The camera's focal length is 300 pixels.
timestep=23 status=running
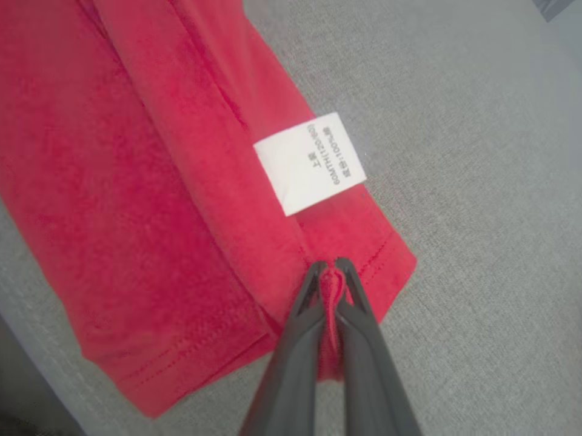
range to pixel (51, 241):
11cm
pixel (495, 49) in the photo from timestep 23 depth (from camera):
20cm
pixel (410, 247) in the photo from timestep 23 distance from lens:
14cm
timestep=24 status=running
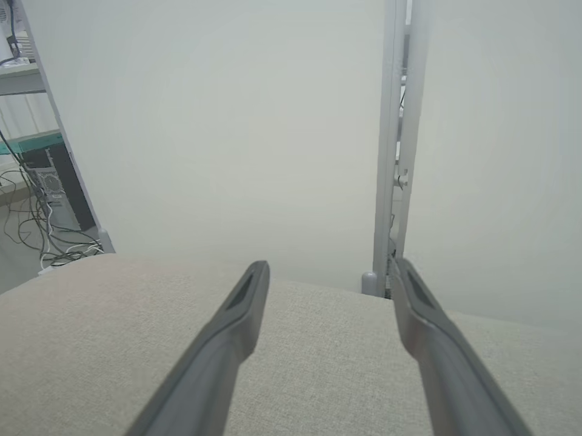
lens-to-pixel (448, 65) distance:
48cm
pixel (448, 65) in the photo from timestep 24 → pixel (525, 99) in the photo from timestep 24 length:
14cm
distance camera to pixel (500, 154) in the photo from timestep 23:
17cm
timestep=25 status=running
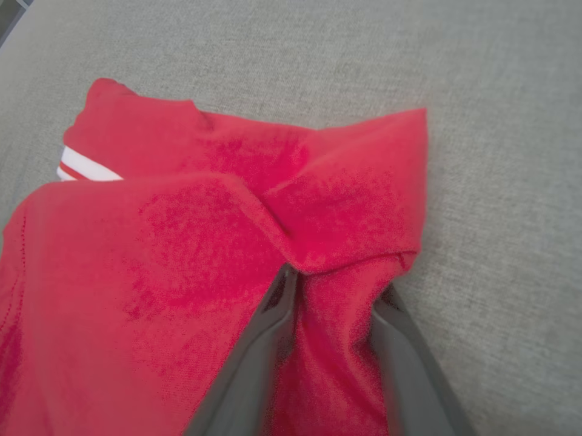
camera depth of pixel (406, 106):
11cm
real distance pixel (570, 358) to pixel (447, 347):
3cm
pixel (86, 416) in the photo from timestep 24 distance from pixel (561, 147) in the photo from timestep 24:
74cm
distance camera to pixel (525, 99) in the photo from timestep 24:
44cm
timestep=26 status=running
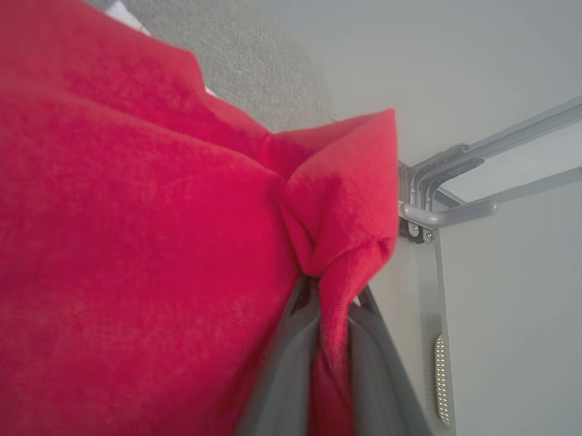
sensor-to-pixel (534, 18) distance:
40cm
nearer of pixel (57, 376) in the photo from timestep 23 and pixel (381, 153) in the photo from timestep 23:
Pixel (57, 376) in the photo from timestep 23
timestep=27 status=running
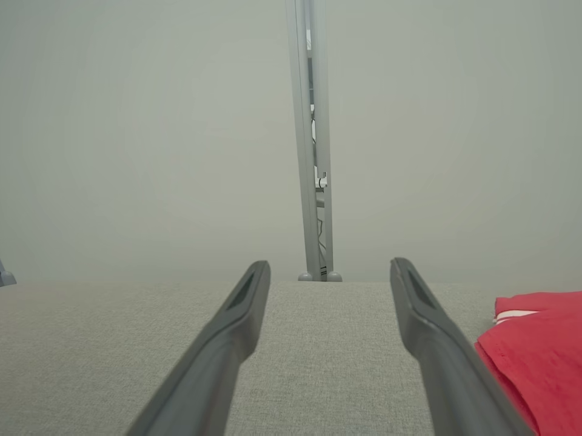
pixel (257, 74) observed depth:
63cm
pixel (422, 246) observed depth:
68cm
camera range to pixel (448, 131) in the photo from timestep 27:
59cm
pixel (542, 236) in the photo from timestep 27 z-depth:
60cm
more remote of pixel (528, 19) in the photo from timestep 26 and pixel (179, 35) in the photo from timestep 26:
Pixel (528, 19) in the photo from timestep 26
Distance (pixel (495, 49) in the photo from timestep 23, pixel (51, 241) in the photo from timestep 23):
29cm
